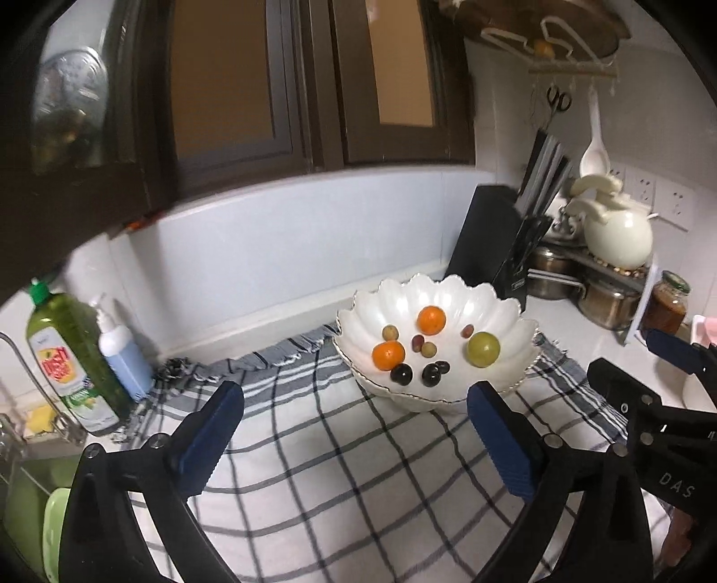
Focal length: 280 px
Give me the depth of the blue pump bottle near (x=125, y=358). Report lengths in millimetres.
288 millimetres
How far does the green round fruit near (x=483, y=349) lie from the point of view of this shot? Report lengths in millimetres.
338 millimetres
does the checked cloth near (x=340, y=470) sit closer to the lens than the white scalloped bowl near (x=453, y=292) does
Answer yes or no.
yes
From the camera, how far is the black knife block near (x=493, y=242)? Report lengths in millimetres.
405 millimetres
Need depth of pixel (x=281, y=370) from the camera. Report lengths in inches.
15.7 inches
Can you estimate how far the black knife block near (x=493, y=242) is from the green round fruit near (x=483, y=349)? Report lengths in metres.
0.183 metres
